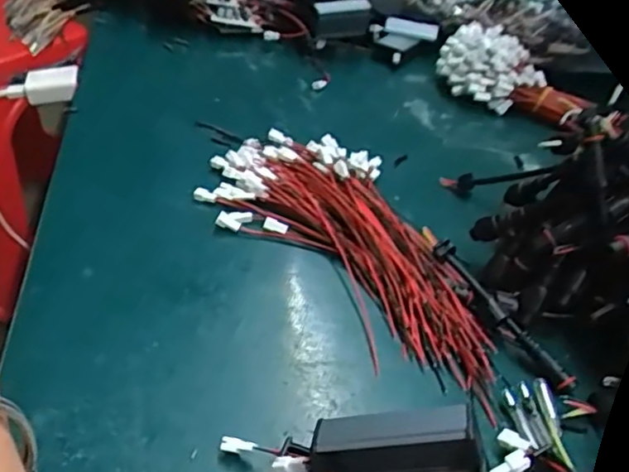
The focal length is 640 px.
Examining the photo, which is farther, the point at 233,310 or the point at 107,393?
the point at 233,310

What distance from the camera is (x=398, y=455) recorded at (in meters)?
0.22

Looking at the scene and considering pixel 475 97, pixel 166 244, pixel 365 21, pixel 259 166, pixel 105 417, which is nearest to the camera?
pixel 105 417

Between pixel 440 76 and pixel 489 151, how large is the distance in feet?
0.25

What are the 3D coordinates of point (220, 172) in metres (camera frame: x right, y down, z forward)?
(-0.058, -0.039, 0.396)

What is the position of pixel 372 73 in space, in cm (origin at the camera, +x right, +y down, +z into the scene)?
(5.3, -14.8, 58.4)

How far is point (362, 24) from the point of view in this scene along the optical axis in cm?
56.5

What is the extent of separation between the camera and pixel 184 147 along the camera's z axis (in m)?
0.43

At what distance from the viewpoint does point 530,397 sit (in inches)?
10.85

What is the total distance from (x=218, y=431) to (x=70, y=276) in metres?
0.12

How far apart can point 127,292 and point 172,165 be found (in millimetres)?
121

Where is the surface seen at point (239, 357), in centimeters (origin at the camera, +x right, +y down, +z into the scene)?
(-3.4, 5.5, 29.1)

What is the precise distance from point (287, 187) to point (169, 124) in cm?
12.3

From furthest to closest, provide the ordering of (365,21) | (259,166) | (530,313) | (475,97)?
(365,21), (475,97), (259,166), (530,313)

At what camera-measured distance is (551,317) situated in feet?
1.03

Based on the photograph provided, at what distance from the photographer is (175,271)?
0.33 meters

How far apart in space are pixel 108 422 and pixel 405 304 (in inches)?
5.80

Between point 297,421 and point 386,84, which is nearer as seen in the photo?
point 297,421

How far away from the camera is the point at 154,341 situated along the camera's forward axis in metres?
0.29

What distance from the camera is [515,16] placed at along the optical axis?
0.54 meters

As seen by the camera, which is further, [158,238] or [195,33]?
[195,33]

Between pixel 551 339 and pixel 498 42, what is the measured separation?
0.913ft

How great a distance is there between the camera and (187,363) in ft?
0.93
